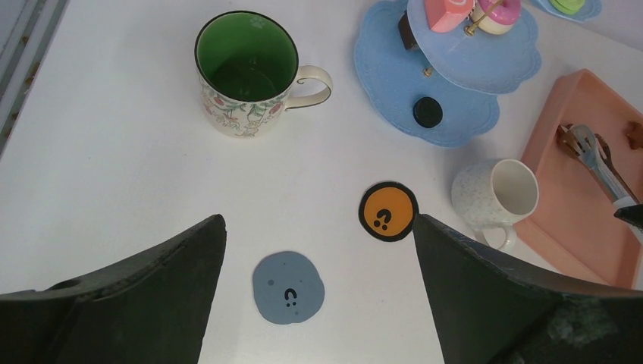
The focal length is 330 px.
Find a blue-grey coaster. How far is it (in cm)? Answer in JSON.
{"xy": [286, 280], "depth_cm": 39.0}
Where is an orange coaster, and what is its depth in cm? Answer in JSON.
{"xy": [389, 210], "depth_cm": 44.8}
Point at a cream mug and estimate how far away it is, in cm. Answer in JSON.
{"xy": [494, 205], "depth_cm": 40.1}
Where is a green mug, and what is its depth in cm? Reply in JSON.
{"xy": [246, 57], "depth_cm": 40.0}
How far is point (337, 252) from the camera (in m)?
0.416
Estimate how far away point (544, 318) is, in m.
0.062
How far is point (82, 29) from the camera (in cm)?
38.8
